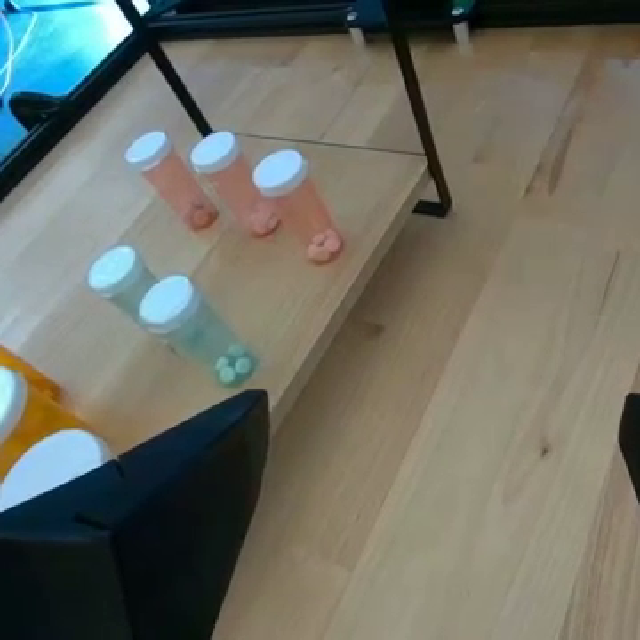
Input: how long is the thing, the small bottle located at (283, 180)
Use mm. No need to be exact. Format: JSON
Output: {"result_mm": 64}
Input: Hey, how wide's the small bottle located at (283, 180), in mm? No need to be exact. Format: JSON
Output: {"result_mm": 23}
Input: Estimate depth: the small bottle located at (283, 180). Use mm. No need to be exact. Format: JSON
Output: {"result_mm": 276}
